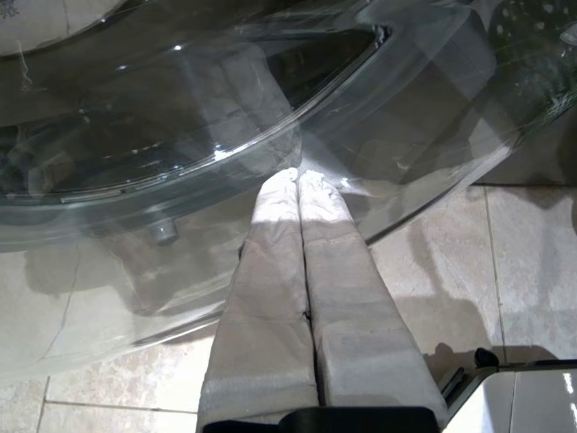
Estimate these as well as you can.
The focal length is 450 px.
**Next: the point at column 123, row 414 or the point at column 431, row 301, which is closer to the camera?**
The point at column 123, row 414.

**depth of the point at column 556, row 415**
43.6 centimeters.

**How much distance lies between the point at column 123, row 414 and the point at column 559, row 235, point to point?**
75.8 centimeters.

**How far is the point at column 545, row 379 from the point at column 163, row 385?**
48.5 centimeters.

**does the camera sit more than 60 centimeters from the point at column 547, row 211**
Yes.

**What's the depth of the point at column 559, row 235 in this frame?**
78.4 centimeters.

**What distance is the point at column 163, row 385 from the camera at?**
64.7 centimeters.

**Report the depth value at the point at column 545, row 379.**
44.3 centimeters.

